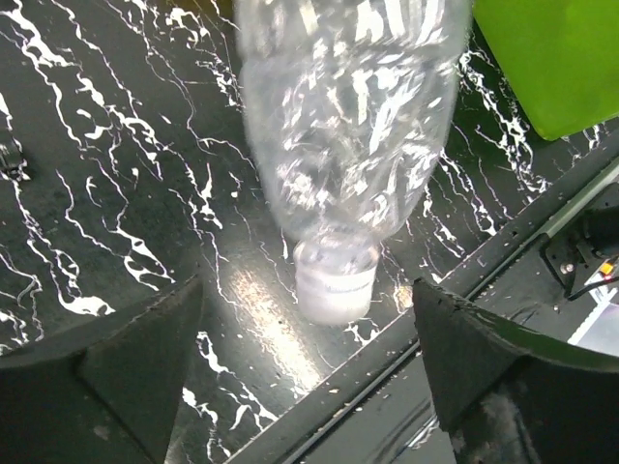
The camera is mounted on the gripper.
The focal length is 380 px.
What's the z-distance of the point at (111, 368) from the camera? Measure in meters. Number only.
0.082
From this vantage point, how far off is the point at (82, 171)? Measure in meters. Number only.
0.324
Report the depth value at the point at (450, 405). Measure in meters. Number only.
0.108
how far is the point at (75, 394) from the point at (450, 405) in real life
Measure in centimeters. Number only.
9.4
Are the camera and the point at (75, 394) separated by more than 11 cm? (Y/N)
N
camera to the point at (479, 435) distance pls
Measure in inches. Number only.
3.5
